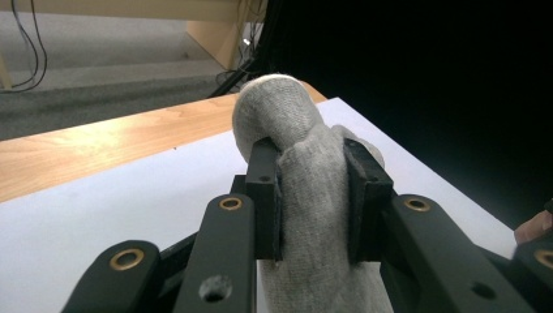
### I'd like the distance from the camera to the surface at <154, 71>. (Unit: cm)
169.4cm

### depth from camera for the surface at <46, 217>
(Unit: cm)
25.9cm

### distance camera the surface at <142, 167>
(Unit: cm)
33.3cm

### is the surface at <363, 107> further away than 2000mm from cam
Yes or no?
no

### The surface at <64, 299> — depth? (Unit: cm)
22.2cm

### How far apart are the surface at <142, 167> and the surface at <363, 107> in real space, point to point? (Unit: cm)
100.0cm

